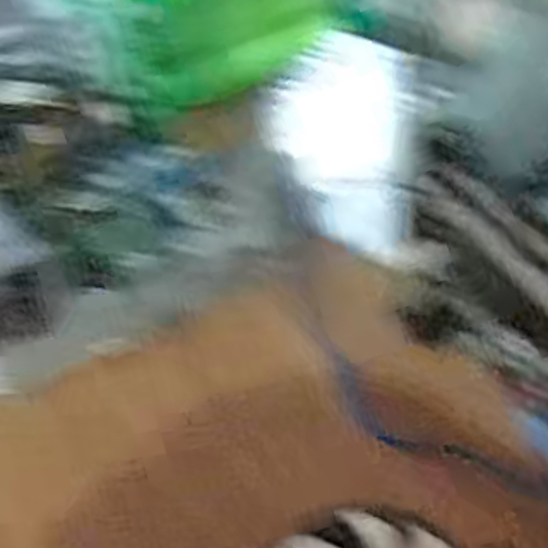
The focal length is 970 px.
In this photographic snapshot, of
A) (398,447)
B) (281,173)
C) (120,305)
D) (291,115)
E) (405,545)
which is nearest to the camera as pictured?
(405,545)

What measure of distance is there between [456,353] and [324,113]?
350 millimetres

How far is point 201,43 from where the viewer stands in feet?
2.669

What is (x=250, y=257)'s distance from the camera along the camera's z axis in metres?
0.636

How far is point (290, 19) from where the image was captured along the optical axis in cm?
88.0

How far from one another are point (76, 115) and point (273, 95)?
172 mm

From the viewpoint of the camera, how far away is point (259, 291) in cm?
62.1

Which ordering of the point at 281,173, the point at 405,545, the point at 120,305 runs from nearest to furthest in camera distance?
the point at 405,545, the point at 120,305, the point at 281,173

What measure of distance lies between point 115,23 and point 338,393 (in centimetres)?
42.0

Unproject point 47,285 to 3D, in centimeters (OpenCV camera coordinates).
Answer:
(-12.9, 0.7, 55.4)

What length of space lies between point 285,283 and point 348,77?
27.1 cm

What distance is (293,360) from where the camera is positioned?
1.872 feet

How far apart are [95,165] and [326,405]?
303 mm

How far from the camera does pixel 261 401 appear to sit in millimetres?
549

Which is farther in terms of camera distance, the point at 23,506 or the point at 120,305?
the point at 120,305

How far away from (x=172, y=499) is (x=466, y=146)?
0.256 m

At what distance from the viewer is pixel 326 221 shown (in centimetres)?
71.4

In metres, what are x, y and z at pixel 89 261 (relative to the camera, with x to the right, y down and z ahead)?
(-0.128, -0.008, 0.682)

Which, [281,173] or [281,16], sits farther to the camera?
[281,16]

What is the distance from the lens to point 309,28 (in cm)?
88.9

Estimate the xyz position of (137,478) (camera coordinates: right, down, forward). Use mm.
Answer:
(-73, 109, 510)

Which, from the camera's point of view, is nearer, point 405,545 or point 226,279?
point 405,545

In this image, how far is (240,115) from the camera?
0.821 meters
